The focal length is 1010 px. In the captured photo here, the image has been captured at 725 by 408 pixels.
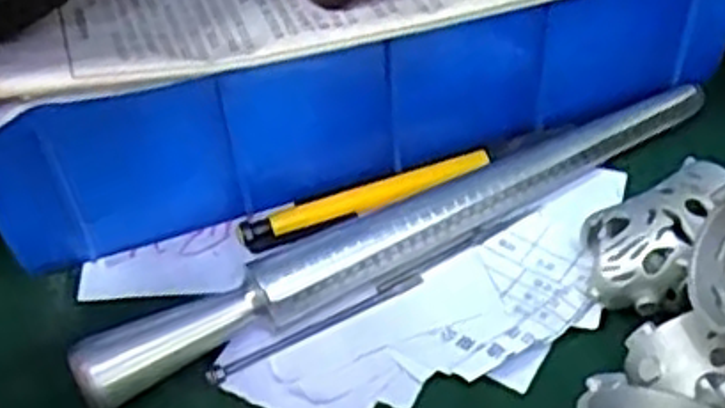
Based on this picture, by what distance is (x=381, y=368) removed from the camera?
0.317 m

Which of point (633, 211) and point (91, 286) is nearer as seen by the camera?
point (633, 211)

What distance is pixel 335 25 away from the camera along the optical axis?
273mm

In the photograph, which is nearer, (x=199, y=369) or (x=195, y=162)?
(x=199, y=369)

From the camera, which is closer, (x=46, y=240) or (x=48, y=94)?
(x=48, y=94)

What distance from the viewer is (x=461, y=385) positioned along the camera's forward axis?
31.1 cm

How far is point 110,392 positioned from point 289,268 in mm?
66

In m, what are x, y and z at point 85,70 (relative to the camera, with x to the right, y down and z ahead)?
(-0.070, -0.034, 0.257)

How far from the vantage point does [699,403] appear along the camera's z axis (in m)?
0.267

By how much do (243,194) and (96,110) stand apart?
0.200 ft

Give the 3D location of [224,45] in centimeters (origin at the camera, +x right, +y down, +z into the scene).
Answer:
(-3.7, -4.2, 27.2)

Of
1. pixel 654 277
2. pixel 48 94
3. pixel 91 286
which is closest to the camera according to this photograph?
pixel 48 94

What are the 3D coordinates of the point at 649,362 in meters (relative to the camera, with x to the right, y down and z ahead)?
(0.080, 0.044, 0.283)

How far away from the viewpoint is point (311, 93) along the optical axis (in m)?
0.367

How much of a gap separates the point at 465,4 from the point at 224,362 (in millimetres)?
133

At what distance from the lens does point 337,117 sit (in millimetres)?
365

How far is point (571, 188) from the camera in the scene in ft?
1.177

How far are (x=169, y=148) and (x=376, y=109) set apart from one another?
7.5 centimetres

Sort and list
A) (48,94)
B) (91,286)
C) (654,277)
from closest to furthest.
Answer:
(48,94) < (654,277) < (91,286)

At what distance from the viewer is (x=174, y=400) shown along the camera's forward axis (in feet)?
1.046

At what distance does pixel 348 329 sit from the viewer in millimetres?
329

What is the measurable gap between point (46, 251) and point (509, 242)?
0.511 feet

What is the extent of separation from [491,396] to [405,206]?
70mm
